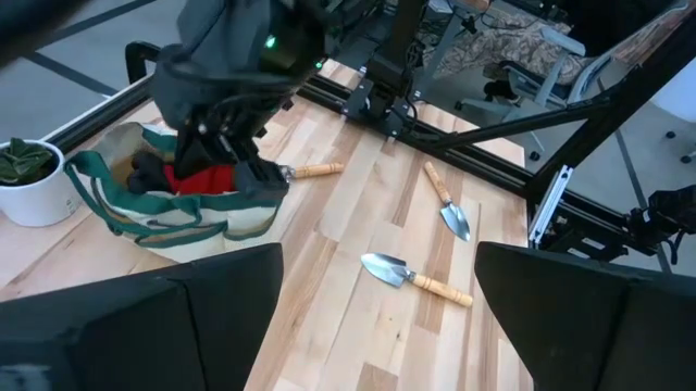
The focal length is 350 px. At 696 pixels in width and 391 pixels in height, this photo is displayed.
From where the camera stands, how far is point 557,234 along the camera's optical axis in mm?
747

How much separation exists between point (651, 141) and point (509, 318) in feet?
13.317

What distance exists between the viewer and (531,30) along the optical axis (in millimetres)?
1903

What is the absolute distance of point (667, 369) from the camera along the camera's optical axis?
0.056 metres

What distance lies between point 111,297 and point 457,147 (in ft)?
2.428

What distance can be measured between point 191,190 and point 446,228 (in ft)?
1.354

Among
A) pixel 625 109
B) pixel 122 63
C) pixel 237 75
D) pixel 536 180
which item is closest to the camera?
pixel 237 75

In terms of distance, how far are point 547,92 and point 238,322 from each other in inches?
93.02

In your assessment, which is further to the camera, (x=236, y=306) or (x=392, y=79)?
(x=392, y=79)

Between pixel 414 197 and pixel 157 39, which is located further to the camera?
pixel 157 39

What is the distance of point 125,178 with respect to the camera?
0.363 m

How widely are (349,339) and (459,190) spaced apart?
0.376 metres

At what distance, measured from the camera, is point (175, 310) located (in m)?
0.059

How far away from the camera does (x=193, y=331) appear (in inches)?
2.53

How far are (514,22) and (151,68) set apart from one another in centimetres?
193.4

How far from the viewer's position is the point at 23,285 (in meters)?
0.376

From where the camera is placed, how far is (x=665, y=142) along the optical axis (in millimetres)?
3172

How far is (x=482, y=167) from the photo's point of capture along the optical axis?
72.7 cm

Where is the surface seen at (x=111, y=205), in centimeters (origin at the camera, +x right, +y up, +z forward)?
(-22.7, -0.7, 33.2)

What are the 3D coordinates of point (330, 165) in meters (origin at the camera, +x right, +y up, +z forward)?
(-0.035, 0.058, 0.612)

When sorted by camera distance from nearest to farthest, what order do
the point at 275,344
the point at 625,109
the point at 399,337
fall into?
the point at 275,344
the point at 399,337
the point at 625,109

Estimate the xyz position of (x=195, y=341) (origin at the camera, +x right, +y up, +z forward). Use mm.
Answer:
(-29, -27, 65)

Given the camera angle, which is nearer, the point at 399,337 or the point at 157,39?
the point at 399,337
